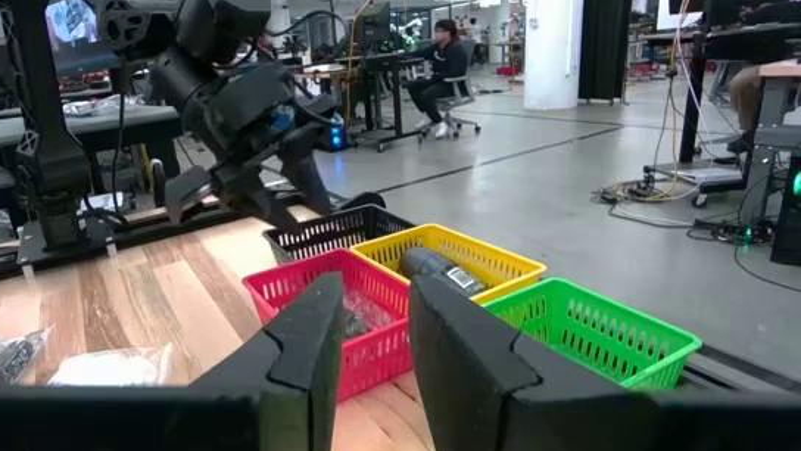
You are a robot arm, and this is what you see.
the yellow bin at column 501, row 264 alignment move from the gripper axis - 14.9 cm right, then 15.3 cm down
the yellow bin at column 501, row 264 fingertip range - 37.5 cm
